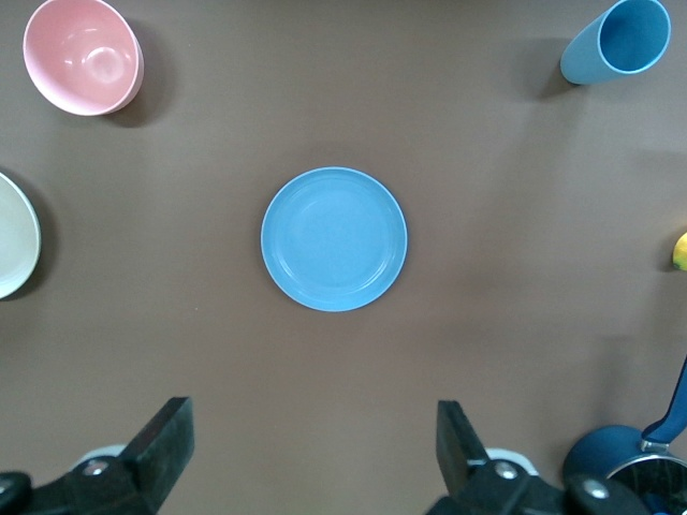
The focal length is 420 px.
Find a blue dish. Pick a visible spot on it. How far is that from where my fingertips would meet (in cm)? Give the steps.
Where the fingertips would meet: at (318, 410), depth ≈ 16.4 cm
Blue dish: at (334, 238), depth ≈ 58.5 cm
Forward = object depth − fingertip depth = 58.5 − 16.4 = 42.1 cm
Right of the fingertips ≈ -0.6 cm
Down from the fingertips ≈ -8.8 cm
Distance = √(forward² + right² + down²) = √(42.1² + (-0.6)² + (-8.8)²) = 43.0 cm
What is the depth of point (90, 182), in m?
0.573
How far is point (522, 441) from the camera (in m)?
0.650
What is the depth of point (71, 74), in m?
0.530
